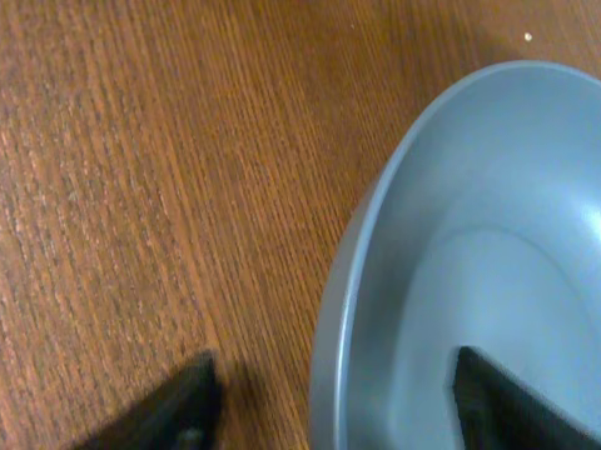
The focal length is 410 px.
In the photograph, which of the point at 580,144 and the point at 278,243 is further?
the point at 580,144

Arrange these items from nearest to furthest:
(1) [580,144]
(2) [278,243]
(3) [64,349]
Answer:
(3) [64,349] < (2) [278,243] < (1) [580,144]

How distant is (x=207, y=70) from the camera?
0.134 m

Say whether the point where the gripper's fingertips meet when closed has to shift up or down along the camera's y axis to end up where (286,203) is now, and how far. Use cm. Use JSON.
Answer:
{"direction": "up", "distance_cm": 4.1}

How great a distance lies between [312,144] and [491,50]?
0.130 metres

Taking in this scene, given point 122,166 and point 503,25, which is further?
point 503,25

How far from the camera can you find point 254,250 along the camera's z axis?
0.408 feet

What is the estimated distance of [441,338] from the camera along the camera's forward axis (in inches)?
5.39

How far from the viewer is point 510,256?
157mm

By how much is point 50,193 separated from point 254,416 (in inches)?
3.07

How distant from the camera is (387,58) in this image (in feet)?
0.558

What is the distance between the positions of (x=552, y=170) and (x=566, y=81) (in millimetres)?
40

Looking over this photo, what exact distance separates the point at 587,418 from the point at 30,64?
0.743ft

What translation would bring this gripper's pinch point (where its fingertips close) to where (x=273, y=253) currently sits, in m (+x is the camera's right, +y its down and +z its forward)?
(-0.017, -0.025, 0.032)

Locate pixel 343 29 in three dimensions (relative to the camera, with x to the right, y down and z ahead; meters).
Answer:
(0.018, -0.079, 0.164)

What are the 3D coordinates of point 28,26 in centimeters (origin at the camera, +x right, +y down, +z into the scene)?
(-7.2, -5.3, 11.6)

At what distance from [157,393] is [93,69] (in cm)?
9.3

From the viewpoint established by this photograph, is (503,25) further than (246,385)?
Yes

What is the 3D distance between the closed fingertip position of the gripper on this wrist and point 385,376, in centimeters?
3.6

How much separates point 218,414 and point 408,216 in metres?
0.082

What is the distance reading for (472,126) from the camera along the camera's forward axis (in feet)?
0.450

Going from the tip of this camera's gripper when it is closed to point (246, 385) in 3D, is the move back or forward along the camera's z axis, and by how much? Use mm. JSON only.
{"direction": "forward", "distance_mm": 18}

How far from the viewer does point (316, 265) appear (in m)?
0.131

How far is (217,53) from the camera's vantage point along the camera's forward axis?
13.7cm

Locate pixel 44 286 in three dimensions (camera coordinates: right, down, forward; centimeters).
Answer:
(-6.0, 1.5, 10.2)

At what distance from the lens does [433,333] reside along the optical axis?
136 mm

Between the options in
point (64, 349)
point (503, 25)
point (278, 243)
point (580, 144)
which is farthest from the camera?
point (503, 25)
